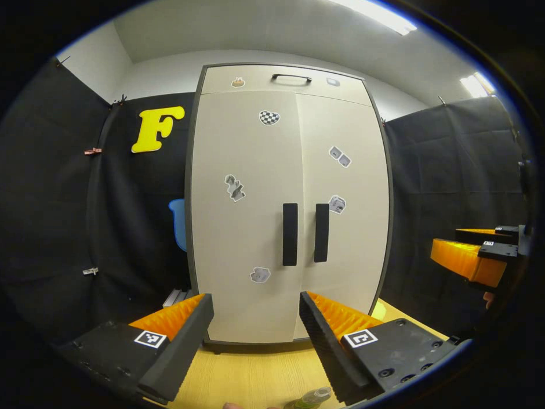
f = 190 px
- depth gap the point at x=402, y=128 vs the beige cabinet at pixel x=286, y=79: 60.3 centimetres.
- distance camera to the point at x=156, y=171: 79.5 centimetres.
